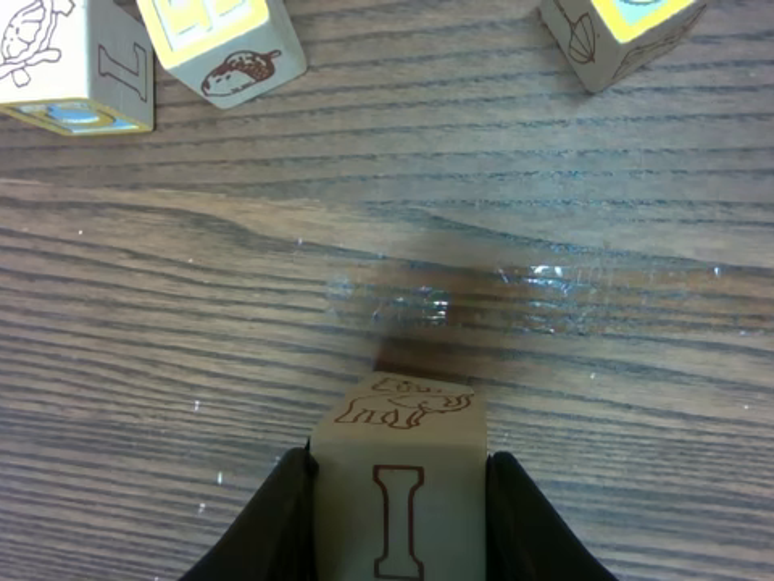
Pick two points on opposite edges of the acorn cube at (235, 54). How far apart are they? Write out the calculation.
Actual size ≈ 3.8 cm
Opposite edges: (158, 54), (303, 54)
Size in the image = 303 − 158 = 145 px
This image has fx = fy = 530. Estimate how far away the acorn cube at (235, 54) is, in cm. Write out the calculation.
Distance = focal length × actual size ÷ size in the image = 530 × 3.8 ÷ 145 = 13.9 cm
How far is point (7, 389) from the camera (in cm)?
16.4
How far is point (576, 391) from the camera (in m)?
0.145
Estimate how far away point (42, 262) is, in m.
0.163
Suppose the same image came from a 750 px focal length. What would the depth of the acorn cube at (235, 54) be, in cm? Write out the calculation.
Distance = focal length × actual size ÷ size in the image = 750 × 3.8 ÷ 145 = 19.7 cm
